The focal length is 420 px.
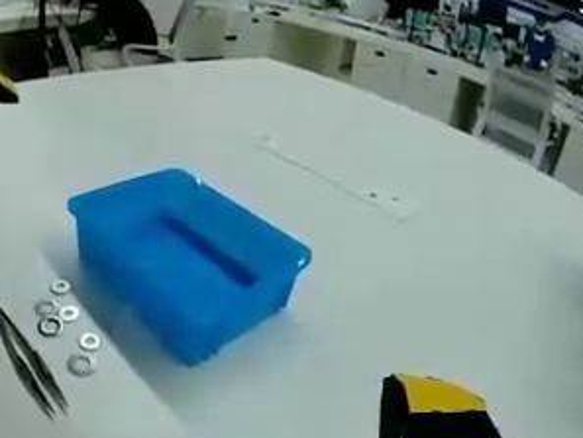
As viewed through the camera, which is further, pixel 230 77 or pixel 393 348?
pixel 230 77

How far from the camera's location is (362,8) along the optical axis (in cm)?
569.3

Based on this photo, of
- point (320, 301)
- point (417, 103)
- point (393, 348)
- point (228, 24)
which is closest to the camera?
point (393, 348)

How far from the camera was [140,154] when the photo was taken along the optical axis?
50.9 centimetres

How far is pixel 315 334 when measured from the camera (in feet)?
1.034

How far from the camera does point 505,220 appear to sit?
23.33 inches

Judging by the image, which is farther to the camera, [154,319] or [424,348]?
[424,348]

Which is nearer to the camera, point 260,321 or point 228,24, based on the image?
point 260,321

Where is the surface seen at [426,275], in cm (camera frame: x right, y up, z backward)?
(14.5, -5.9, -41.9)

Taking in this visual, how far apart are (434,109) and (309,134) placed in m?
2.082

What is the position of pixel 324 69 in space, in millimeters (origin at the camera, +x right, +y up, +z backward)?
(353, 1316, -3593)

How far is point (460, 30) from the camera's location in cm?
427.9

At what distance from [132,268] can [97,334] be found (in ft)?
0.184

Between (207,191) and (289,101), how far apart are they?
563mm

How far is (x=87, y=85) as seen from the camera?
73.2 centimetres

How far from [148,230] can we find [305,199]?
0.658 ft

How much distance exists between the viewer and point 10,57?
184.9 cm

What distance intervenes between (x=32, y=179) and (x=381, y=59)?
2.638m

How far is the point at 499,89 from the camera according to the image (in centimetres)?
234.7

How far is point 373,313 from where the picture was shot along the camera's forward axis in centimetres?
35.3

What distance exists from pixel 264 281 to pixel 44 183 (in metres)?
0.294

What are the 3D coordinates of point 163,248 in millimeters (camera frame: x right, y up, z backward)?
(-112, -27, -355)

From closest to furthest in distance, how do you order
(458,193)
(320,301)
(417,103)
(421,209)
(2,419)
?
(2,419), (320,301), (421,209), (458,193), (417,103)
